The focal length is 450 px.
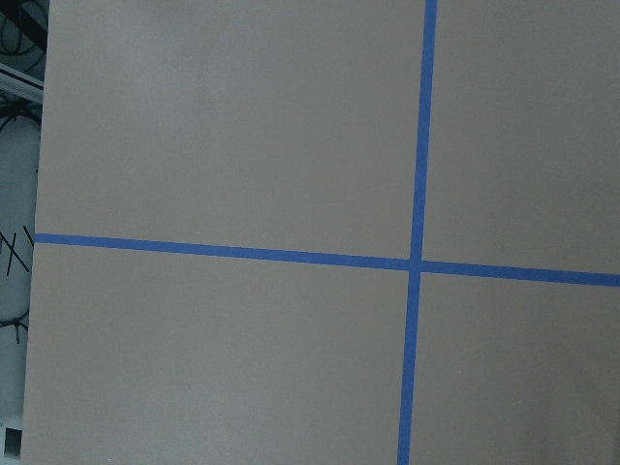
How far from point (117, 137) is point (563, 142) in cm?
41.7

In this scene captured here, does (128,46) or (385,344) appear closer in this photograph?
(385,344)

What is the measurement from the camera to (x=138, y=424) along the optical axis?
0.45 meters

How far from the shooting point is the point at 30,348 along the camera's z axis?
47.9 cm

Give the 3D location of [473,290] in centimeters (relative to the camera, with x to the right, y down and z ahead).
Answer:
(13.9, 4.7, 38.4)

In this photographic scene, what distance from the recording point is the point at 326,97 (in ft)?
1.36

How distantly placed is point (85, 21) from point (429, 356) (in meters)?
0.48

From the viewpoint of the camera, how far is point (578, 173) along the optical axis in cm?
36.8

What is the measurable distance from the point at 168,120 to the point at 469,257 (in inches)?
12.39

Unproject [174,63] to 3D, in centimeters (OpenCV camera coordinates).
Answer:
(-13.5, -17.1, 44.9)

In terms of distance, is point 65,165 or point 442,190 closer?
point 442,190

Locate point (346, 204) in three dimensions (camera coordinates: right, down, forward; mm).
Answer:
(33, -27, 409)

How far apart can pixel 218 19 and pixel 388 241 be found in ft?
0.89

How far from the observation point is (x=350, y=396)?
15.95 inches

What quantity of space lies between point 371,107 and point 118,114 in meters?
0.26

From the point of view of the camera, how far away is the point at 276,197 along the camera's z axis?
0.42 meters

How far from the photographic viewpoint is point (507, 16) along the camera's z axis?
1.255 feet

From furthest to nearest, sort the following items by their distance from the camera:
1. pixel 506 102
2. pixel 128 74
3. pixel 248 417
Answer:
pixel 128 74 > pixel 248 417 > pixel 506 102

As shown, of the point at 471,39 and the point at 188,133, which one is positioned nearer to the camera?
the point at 471,39

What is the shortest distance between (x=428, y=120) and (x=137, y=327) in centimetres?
34.3

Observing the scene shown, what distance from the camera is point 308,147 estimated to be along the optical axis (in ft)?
1.37

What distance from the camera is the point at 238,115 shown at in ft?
1.42

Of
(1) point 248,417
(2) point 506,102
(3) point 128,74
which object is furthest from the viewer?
(3) point 128,74
